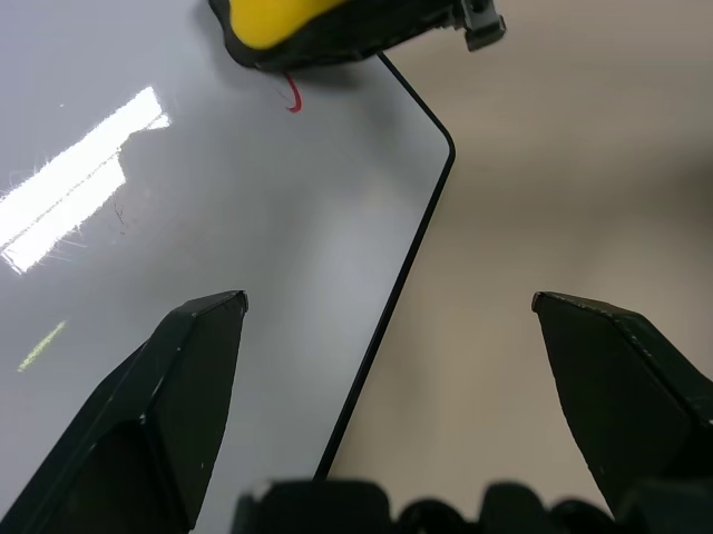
> Kindly provide the distance between the spot at <621, 387> and the spot at <139, 208>. [centimeters]
Close to 13.5 cm.
> the spot at <621, 387> vs the spot at <139, 208>, which is further away
The spot at <139, 208>, I'd say.
> distance camera the spot at <187, 507>
[centimeters]
Maybe 6.7 cm.
> Length of the straight line joining the spot at <187, 507> and the spot at <547, 338> in centimeters?
Roughly 8.1 cm.
> Let me know the depth of the spot at <554, 346>. [centimeters]
The spot at <554, 346> sits about 9.8 cm away.
> Which is nearest the camera out of the spot at <547, 338> and the spot at <175, 466>?
The spot at <175, 466> sits closer.
> The spot at <592, 467> is less than 5 cm from camera, true? Answer yes or no.
no
> Straight-line distance, the spot at <175, 466> to the spot at <554, 346> in centimeters?
7.9 cm
